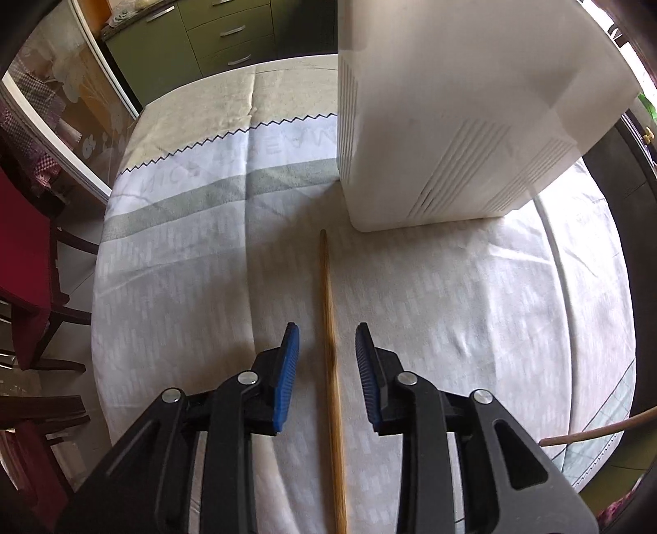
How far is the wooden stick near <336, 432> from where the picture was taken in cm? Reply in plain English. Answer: From the look of it, the wooden stick near <336, 432> is 12.2 cm from the camera.
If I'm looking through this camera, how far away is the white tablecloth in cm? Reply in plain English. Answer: From the look of it, the white tablecloth is 15.4 cm from the camera.
